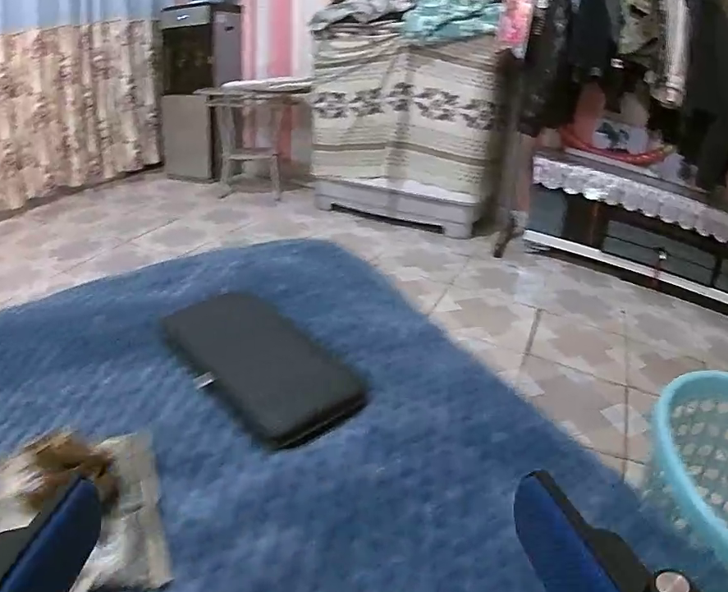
Prompt: Where along the depth axis is the point at (682, 244), counting from the camera? Tell me briefly.
Response: Maybe 1.76 m.

Prompt: Where along the depth axis is the point at (531, 146), counting from the camera? Tell me briefly.
Response: Maybe 2.00 m.

Prompt: Where along the depth axis is the point at (171, 423), counting from the camera? Tell me briefly.
Response: Maybe 0.28 m.

Prompt: Where along the depth axis is the point at (678, 83), counting from the camera? Tell me briefly.
Response: Maybe 1.42 m.

Prompt: Where along the depth axis is the point at (600, 381), counting from the camera? Tell me briefly.
Response: Maybe 1.25 m.

